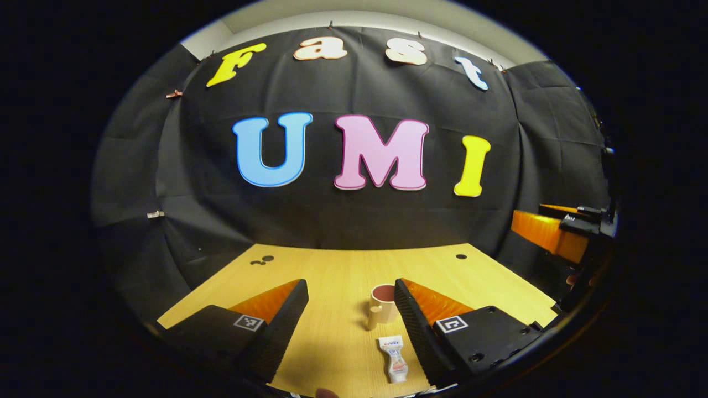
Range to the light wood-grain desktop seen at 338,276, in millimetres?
542
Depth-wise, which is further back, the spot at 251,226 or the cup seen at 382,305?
spot at 251,226
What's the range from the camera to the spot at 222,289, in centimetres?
37
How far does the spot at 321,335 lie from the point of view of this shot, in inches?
11
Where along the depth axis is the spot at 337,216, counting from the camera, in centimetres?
69
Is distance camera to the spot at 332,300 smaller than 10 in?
No.
